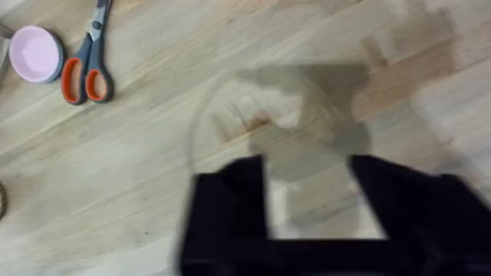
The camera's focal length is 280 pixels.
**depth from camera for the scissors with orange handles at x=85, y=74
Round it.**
0.41 m

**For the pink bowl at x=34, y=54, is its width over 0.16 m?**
no

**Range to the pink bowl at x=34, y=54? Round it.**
0.41 m

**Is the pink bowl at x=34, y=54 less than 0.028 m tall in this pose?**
yes

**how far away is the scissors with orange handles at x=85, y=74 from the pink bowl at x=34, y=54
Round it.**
0.09 m

